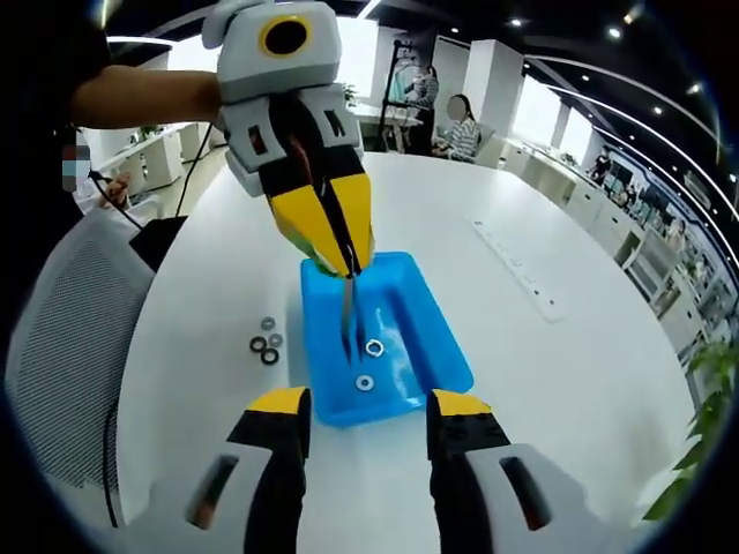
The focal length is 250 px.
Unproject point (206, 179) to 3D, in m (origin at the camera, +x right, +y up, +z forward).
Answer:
(-2.004, 1.245, 2.283)

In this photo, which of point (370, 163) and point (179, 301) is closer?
point (179, 301)

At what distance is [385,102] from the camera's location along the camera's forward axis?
4.914 feet

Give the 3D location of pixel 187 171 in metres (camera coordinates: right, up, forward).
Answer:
(-2.657, 1.602, 2.526)

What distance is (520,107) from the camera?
3.063 meters

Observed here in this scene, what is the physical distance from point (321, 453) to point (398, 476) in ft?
0.220

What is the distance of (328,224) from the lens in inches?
4.22

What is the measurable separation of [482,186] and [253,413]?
799 millimetres

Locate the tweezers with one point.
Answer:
[346, 309]

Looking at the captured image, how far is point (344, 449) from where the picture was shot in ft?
0.549

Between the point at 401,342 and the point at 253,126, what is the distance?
23.1 centimetres

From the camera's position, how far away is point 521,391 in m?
0.214

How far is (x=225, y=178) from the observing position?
53.2cm

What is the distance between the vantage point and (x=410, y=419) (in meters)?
0.192

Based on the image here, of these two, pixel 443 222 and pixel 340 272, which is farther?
pixel 443 222

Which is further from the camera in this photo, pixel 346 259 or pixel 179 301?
pixel 179 301

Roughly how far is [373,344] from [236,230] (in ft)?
0.991

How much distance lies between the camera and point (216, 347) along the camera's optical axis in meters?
0.214
